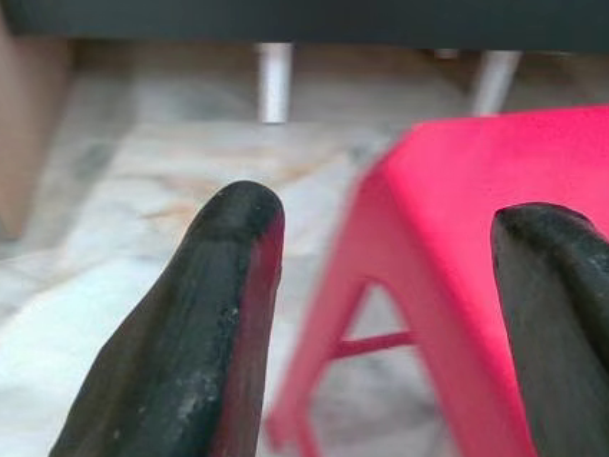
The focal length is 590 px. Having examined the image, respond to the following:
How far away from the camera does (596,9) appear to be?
2.677 ft

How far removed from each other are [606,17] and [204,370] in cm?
96.1

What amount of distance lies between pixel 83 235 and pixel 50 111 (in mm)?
233

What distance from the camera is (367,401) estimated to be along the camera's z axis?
2.275 ft

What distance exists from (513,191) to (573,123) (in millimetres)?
91

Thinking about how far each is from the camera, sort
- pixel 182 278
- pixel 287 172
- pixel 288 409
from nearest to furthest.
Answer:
pixel 182 278 → pixel 288 409 → pixel 287 172

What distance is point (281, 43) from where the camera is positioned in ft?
2.677

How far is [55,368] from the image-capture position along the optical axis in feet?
2.306

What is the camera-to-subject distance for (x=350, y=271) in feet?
1.278

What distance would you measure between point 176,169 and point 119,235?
0.147 meters

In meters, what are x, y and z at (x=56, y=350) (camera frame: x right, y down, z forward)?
(-0.290, 0.142, 0.719)

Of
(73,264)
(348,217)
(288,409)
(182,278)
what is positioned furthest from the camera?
(73,264)

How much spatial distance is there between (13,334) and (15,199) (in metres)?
0.184

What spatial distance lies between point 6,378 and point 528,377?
0.719 meters

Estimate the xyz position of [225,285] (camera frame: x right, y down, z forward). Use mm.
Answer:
(-9, 6, 69)

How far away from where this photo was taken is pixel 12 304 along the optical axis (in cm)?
75.8

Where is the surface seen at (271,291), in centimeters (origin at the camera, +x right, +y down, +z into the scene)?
(-0.5, 0.9, 8.9)

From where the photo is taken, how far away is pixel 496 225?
0.327 feet

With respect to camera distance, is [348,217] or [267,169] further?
[267,169]

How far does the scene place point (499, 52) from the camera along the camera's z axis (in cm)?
94.0

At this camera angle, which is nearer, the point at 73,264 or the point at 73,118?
the point at 73,264

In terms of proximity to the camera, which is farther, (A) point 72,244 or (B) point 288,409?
(A) point 72,244

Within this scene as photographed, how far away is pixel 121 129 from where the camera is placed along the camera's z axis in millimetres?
979
